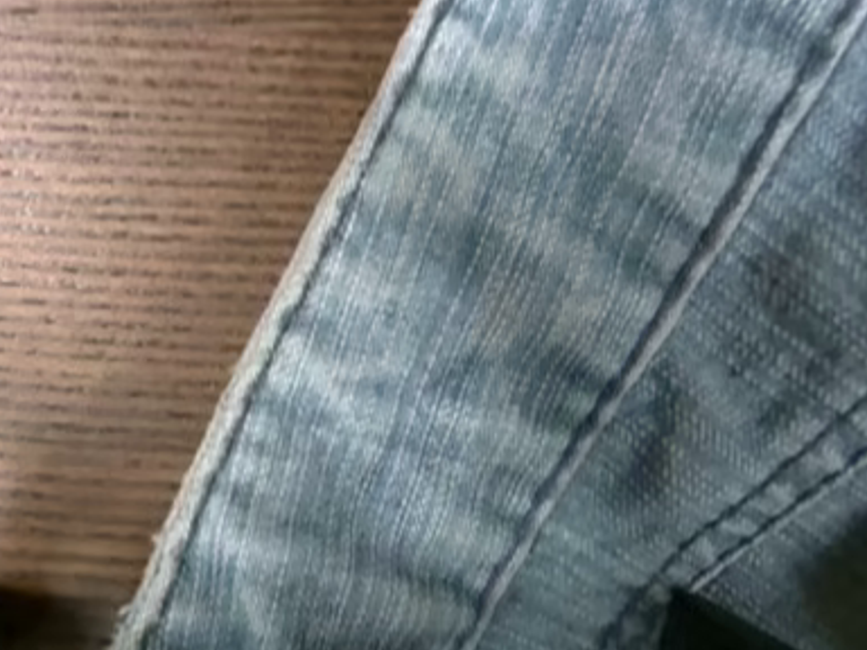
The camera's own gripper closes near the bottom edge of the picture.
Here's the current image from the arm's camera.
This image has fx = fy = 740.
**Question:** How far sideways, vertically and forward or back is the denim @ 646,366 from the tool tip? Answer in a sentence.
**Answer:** In the end effector's own frame, reaching the denim @ 646,366 takes a move of 0.038 m to the right, 0.036 m up and 0.006 m forward.

